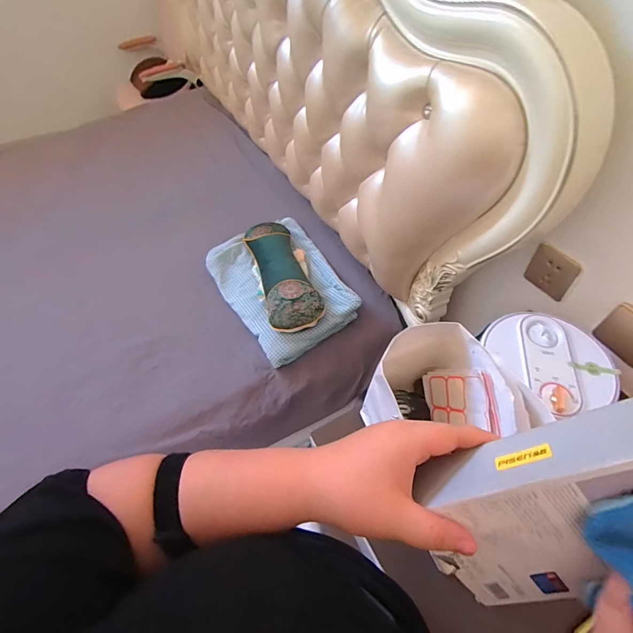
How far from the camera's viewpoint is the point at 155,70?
208.6 centimetres

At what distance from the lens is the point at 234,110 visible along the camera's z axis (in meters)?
1.511

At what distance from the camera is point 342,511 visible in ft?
0.753

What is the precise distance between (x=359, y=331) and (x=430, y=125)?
52.6 centimetres

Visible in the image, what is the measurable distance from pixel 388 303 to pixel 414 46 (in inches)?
23.17

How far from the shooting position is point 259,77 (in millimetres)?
1141

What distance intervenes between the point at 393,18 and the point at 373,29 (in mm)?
38

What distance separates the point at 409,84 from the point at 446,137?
0.395 ft

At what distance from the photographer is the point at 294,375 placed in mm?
919

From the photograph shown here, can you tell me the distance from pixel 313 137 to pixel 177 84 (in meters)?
1.598

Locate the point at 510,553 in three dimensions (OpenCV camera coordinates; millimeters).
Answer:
(126, 154, 233)

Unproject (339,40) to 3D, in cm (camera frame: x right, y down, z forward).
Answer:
(4.4, -53.9, 69.8)

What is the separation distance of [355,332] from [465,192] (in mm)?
466

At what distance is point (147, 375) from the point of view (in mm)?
962

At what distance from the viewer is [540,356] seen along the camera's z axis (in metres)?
0.572

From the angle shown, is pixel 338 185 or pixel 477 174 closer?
pixel 477 174

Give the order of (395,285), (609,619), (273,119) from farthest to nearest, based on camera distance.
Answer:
(273,119) > (395,285) > (609,619)

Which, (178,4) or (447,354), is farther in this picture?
(178,4)

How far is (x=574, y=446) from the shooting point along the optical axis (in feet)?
0.650

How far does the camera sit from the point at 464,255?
67.6 cm

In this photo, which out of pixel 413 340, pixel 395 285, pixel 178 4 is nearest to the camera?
pixel 413 340

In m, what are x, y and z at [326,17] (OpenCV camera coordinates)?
(0.020, -0.587, 0.702)

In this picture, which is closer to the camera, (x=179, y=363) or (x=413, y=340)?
(x=413, y=340)
